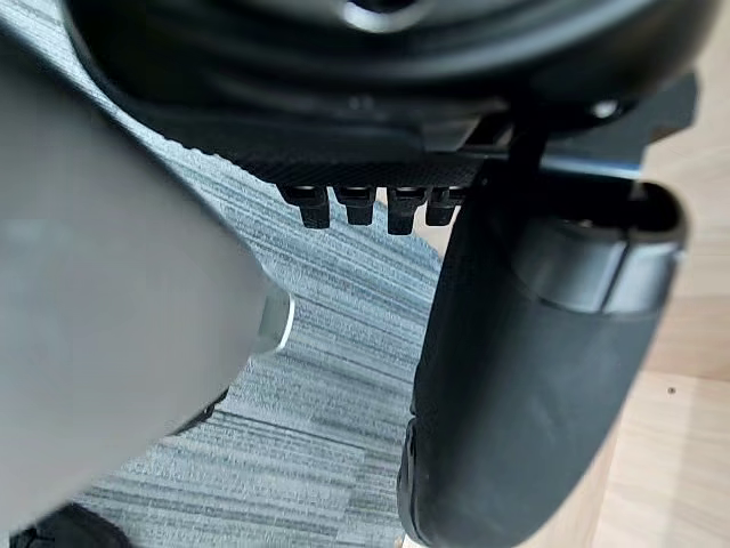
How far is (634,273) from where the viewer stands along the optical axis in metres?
0.045

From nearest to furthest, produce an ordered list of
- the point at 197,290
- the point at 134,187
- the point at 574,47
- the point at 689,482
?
the point at 574,47, the point at 134,187, the point at 197,290, the point at 689,482

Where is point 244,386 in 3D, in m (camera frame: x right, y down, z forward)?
(-0.184, 0.130, 0.463)

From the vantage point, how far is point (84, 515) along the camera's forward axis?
1.238 feet

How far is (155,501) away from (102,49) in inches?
20.78

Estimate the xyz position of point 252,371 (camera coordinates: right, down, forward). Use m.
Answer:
(-0.175, 0.111, 0.468)

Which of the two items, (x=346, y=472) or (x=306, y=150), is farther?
(x=346, y=472)

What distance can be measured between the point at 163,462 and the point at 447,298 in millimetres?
502

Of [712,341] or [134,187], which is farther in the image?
[712,341]

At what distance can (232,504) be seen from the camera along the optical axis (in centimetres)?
45.2

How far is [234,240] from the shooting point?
11.1cm

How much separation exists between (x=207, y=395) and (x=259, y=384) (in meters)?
0.403

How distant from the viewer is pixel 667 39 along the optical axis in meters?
0.042

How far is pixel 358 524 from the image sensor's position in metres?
0.522

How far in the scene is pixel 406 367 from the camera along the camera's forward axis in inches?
22.23

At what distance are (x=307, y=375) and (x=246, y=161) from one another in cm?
45.9

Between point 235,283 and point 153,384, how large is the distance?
39mm

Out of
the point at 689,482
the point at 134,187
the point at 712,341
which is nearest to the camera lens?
the point at 134,187

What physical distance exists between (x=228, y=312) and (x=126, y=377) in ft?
0.123

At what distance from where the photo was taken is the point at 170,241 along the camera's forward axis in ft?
0.237

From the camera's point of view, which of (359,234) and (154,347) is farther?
(359,234)

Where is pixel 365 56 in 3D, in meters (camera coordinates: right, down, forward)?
(-0.002, -0.029, 0.043)

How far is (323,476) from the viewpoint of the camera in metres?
0.502
